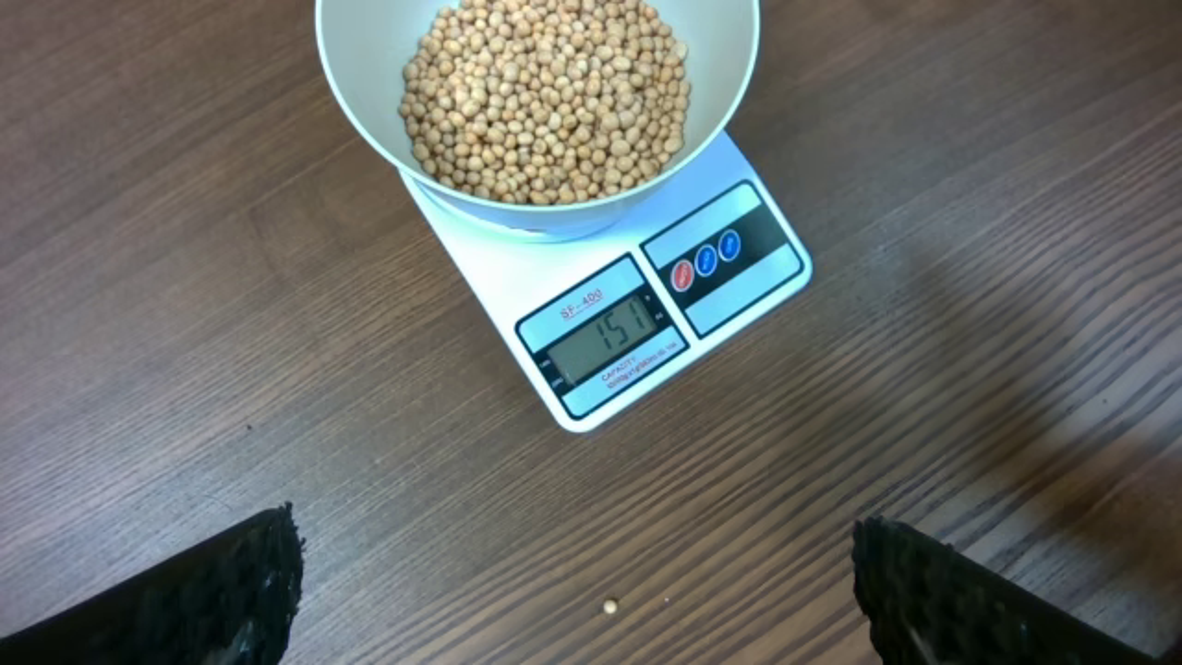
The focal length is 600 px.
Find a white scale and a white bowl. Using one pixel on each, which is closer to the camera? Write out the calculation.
White scale: at (617, 303), depth ≈ 29.2 cm
White bowl: at (372, 30), depth ≈ 25.3 cm
Comparison: 25.3 < 29.2
Closer: white bowl
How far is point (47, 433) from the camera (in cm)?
28.7
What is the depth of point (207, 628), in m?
0.075
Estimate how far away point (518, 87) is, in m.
0.267
